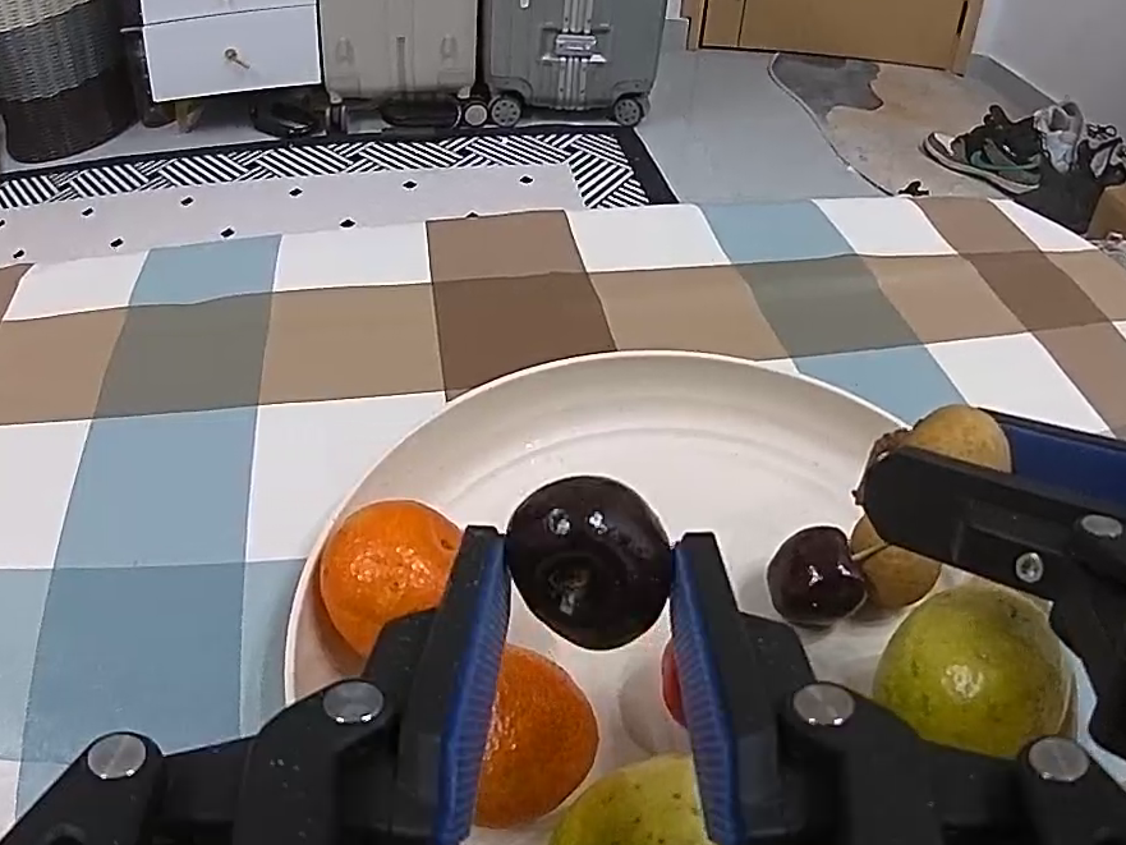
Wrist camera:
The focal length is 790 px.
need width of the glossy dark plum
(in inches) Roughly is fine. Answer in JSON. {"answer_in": 1}
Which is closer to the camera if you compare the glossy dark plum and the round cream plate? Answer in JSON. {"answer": "glossy dark plum"}
